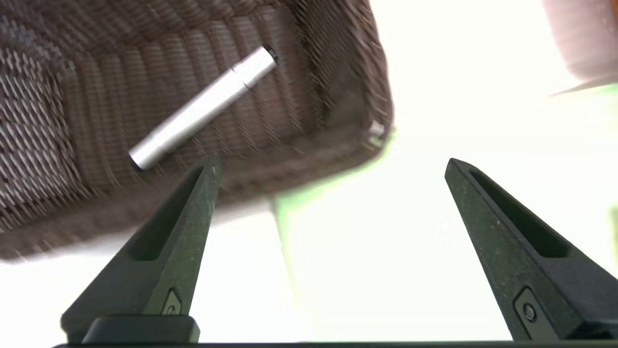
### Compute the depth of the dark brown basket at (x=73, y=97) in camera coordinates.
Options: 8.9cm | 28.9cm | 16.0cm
28.9cm

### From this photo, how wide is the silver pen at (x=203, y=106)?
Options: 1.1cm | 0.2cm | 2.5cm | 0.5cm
2.5cm

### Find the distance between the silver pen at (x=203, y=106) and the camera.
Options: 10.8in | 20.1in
10.8in

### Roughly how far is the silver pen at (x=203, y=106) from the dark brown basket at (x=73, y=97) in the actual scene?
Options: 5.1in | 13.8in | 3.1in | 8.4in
5.1in

